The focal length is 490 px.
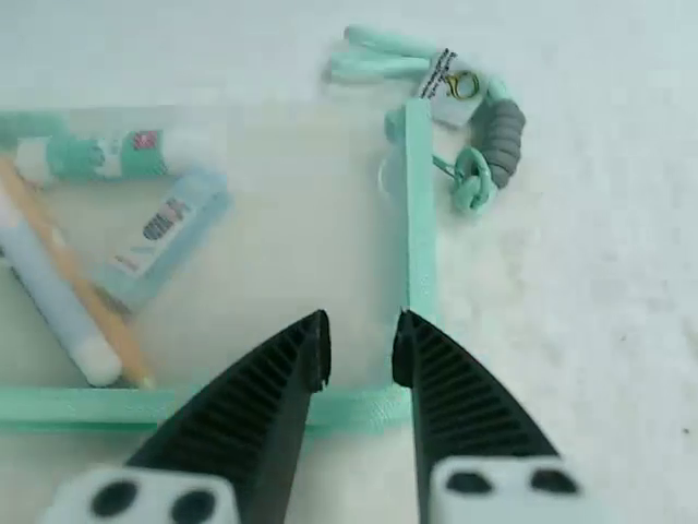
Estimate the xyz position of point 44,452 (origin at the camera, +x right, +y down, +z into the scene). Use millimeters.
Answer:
(-124, 75, 194)

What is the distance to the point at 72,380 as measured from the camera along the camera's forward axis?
0.207 metres

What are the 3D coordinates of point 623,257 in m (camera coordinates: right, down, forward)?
(0.120, -0.002, 0.223)

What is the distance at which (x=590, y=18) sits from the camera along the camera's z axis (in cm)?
28.7

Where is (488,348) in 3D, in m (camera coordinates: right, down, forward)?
(0.054, 0.036, 0.207)

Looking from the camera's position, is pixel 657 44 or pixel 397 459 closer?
pixel 397 459

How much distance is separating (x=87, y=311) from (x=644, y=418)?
22.4 centimetres

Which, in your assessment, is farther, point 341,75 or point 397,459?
point 341,75

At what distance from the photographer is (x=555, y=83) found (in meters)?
0.266

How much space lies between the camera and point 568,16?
0.288m

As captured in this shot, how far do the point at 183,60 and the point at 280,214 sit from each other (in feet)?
0.373

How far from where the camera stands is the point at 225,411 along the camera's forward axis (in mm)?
95

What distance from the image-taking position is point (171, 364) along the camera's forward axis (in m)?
0.207

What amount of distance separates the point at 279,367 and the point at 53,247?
14.4cm

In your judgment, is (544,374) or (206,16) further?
(206,16)

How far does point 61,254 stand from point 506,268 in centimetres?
19.0

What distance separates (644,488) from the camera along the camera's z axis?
183mm

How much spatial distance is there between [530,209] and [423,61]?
0.101m

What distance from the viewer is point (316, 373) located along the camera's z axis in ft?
0.417

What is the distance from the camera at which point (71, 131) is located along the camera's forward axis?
0.836 feet

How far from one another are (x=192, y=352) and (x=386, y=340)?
0.271 ft
